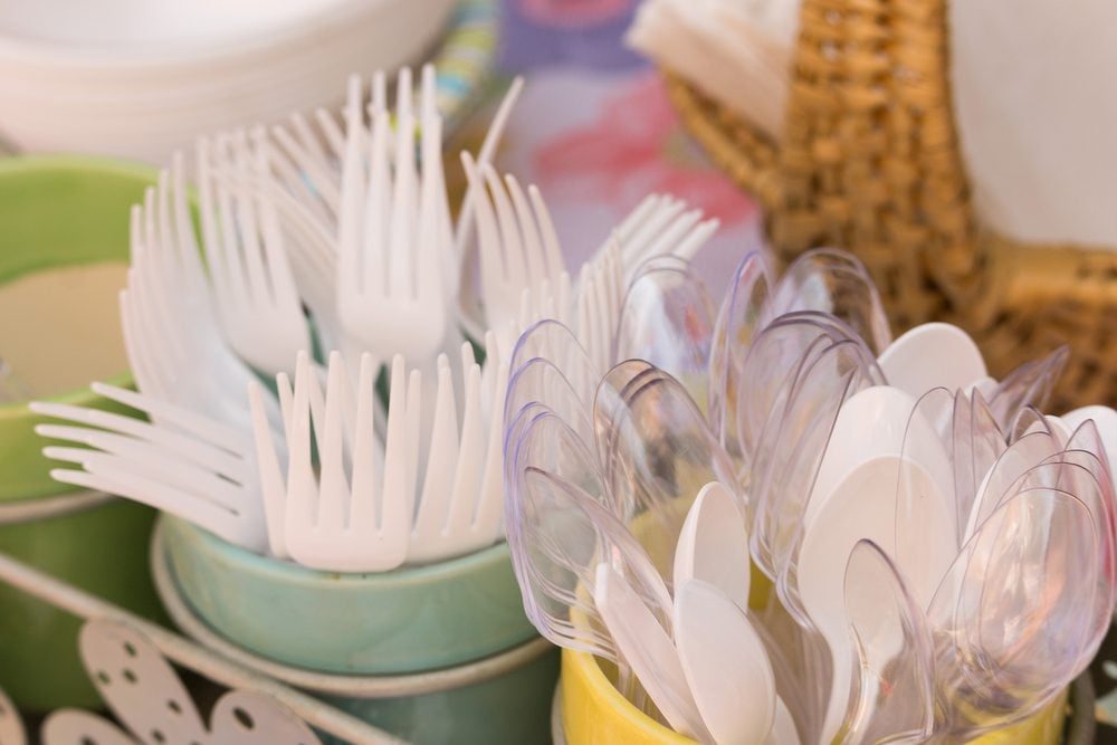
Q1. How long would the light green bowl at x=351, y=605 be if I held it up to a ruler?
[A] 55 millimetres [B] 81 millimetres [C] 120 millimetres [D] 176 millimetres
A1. B

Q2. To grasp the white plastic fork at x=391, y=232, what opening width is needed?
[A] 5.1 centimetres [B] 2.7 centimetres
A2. B

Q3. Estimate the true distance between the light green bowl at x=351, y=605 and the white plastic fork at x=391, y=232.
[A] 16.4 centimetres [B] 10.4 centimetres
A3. B

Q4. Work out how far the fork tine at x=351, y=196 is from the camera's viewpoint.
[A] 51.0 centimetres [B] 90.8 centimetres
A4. A

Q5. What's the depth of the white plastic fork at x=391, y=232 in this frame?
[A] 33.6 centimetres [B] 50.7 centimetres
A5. B

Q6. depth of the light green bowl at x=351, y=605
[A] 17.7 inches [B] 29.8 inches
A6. A

